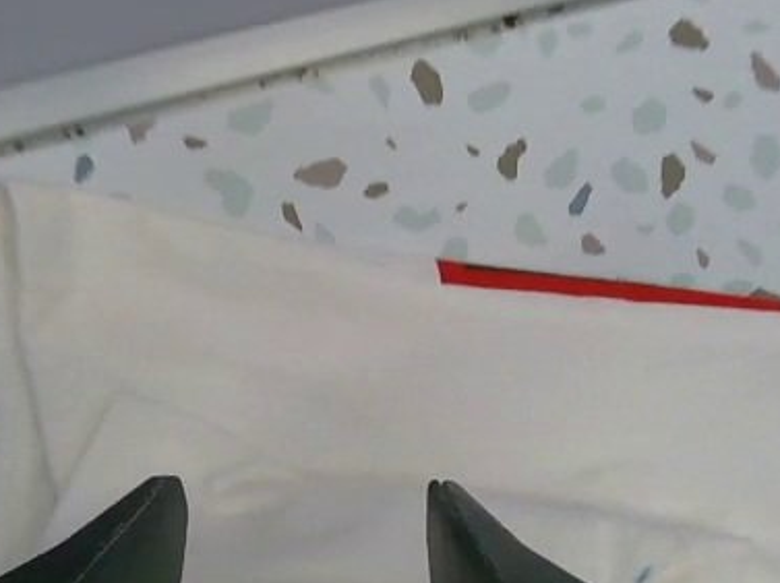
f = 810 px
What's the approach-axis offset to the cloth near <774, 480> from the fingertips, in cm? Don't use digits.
ten centimetres
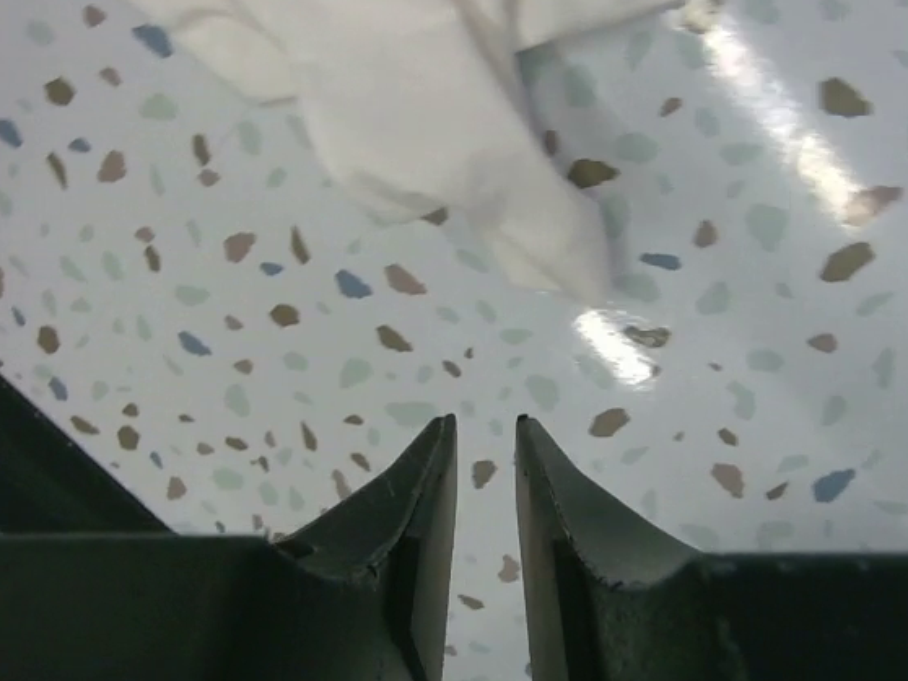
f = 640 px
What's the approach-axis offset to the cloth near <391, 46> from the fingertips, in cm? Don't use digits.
fifteen centimetres
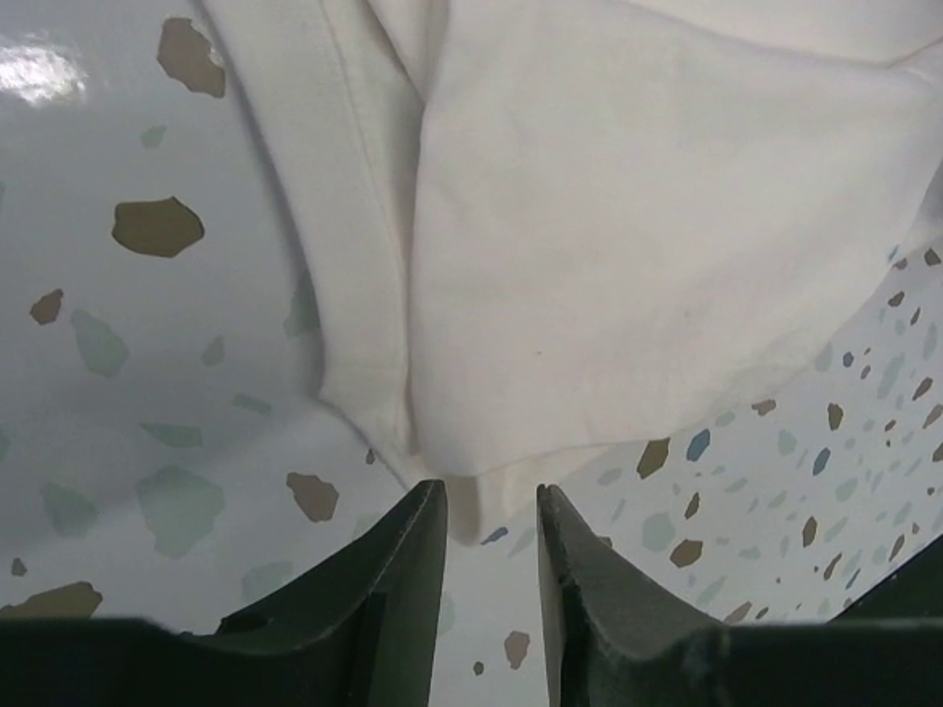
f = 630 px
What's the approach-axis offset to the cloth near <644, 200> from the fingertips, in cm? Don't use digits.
eleven centimetres
